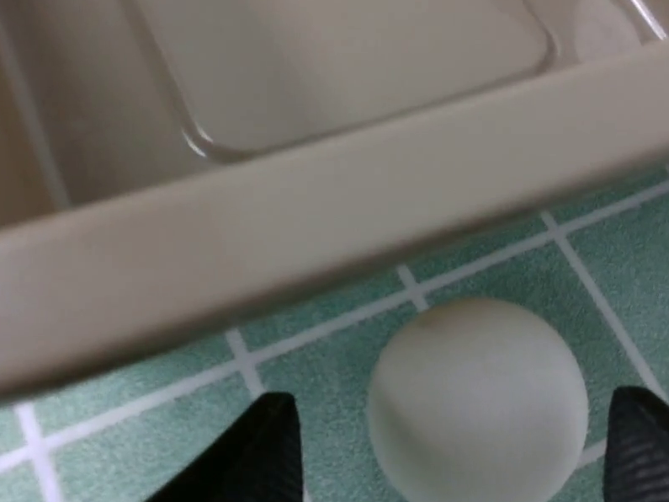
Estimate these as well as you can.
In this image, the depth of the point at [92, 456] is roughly 14.7cm.
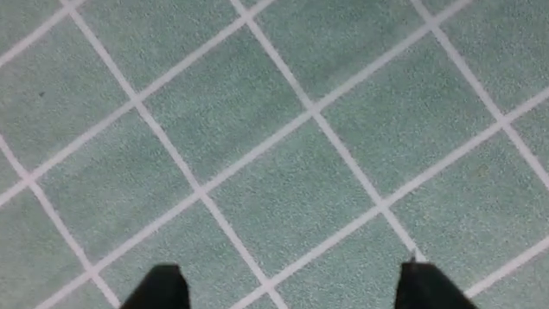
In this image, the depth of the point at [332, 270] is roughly 25.5cm.
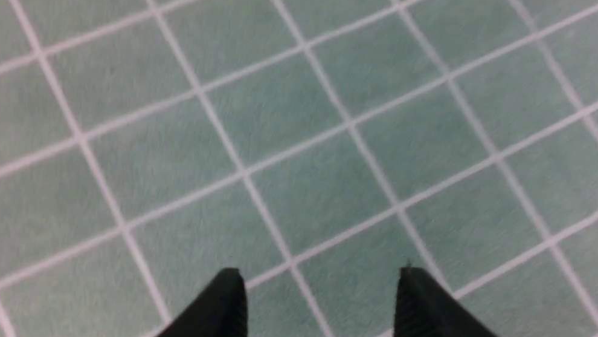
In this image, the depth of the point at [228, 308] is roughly 9.6cm.
